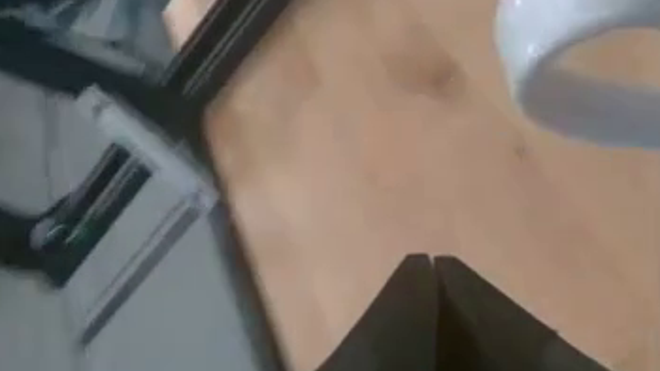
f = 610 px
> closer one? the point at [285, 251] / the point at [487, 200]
the point at [487, 200]
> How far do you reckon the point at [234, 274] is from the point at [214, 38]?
0.241 m
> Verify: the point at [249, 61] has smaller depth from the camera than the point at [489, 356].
nope
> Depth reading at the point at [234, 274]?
0.533 m
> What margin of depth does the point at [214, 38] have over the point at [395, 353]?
0.552 m
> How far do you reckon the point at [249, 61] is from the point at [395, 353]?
0.559 m
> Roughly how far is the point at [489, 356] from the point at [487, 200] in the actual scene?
0.308 m
